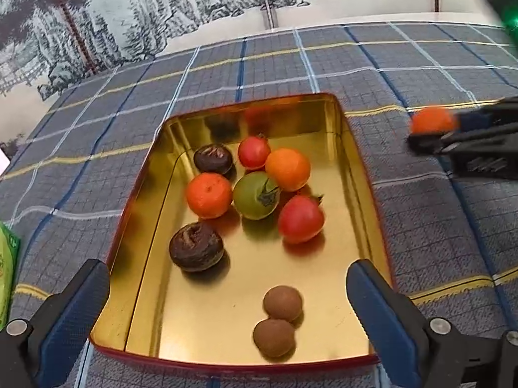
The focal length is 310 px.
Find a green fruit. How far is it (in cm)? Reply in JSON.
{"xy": [256, 194], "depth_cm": 23.1}
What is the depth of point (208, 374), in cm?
14.2
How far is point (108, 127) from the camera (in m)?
0.451
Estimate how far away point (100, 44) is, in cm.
71.2
